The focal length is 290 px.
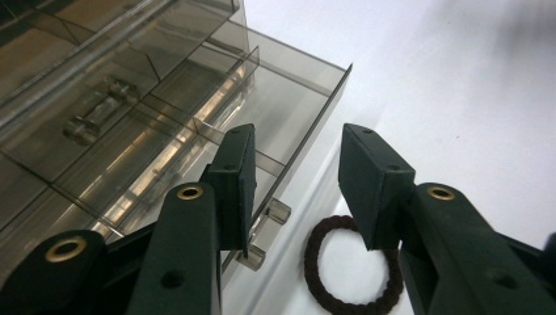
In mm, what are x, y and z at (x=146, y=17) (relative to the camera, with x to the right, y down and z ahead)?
(-60, -64, 130)

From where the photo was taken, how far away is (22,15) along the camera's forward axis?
0.184 m

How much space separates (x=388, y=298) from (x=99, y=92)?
17.7 cm

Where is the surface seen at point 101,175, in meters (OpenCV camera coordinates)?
(-0.092, 0.009, 0.147)

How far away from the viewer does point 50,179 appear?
12.4 centimetres

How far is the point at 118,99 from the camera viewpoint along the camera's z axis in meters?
0.128

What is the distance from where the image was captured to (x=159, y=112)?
0.165m

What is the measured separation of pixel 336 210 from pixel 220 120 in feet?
0.366

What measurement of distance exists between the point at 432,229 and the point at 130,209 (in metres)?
0.168

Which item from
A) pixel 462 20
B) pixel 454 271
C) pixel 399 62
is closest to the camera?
pixel 454 271

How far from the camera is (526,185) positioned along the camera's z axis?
0.630 feet

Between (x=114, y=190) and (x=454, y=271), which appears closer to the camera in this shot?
(x=454, y=271)

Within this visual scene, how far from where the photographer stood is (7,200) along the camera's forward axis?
0.113m

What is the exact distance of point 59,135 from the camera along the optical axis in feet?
0.390

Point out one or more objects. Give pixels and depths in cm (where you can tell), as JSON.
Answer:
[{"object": "hair tie", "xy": [350, 272]}, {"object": "open drawer", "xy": [289, 118], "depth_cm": 23.1}]

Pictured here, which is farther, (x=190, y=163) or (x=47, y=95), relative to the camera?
(x=190, y=163)

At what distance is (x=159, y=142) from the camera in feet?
0.570

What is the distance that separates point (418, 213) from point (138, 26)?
13.5 centimetres
